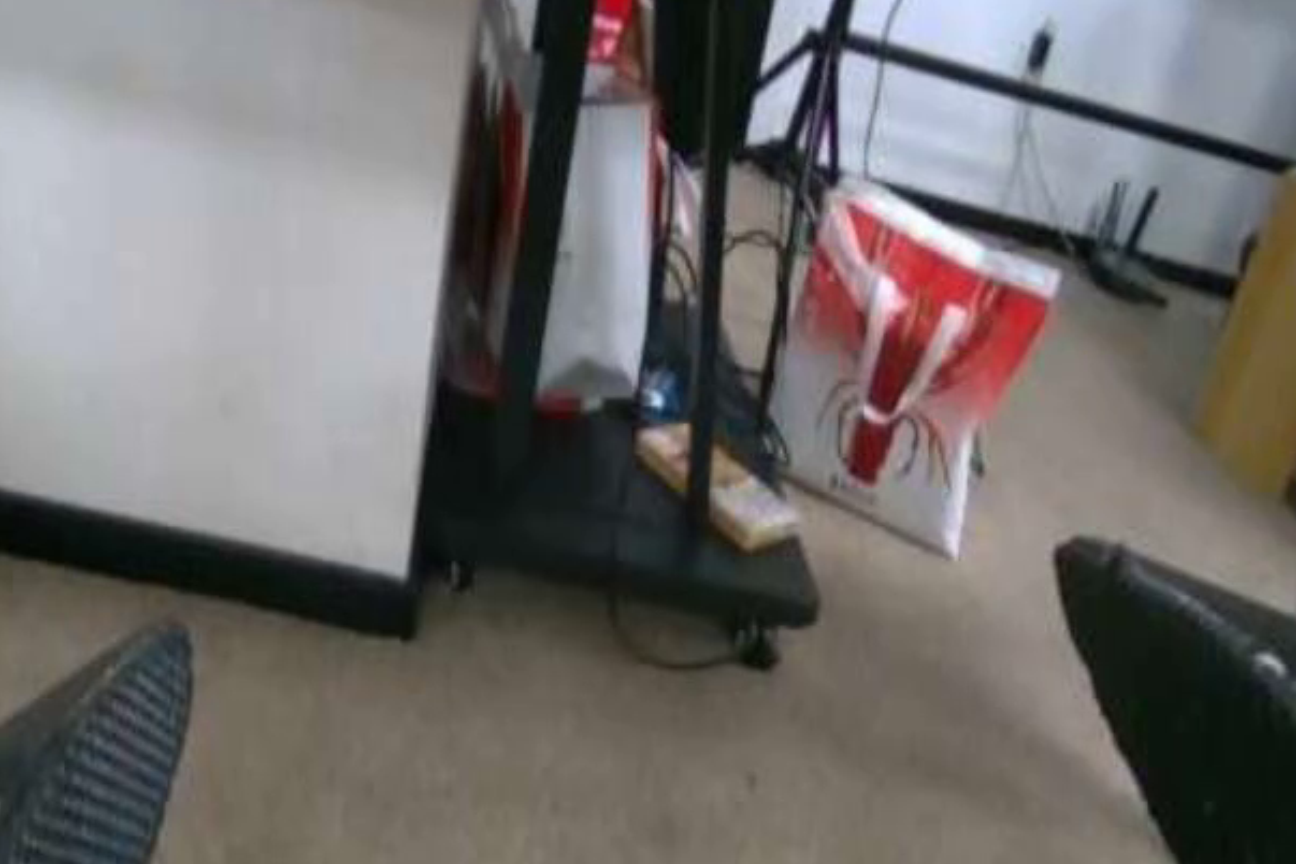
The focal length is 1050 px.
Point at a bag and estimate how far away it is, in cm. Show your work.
Position in the image: (912, 329)
Edges: (790, 325), (997, 403)
Span in the image = √((997 − 790)² + (403 − 325)²) = 221 px
True span ≈ 26.4 cm
Distance = focal length × true span ÷ span in the image = 1050 × 26.4 ÷ 221 = 125.4 cm
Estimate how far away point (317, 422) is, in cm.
91.2
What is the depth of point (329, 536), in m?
0.954
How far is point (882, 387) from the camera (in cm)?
131.6
